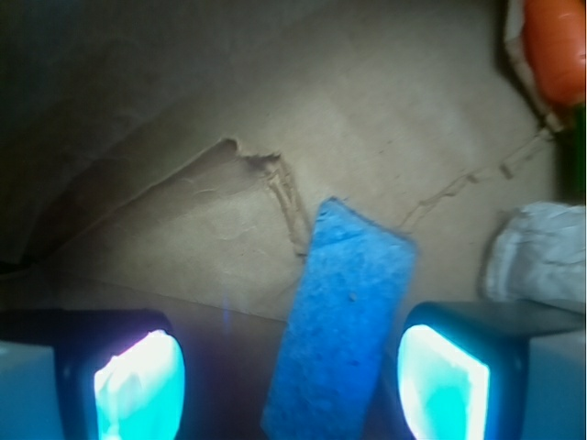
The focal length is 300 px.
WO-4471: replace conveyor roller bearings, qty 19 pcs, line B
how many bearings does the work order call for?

19 pcs

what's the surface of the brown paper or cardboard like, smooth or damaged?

Creased and torn

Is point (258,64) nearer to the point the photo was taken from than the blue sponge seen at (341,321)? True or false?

False.

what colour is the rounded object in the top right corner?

Orange

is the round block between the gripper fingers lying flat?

It's rectangular, not round

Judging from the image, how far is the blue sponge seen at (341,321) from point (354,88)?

Around 80 millimeters.

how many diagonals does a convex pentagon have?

A convex pentagon has five diagonals.

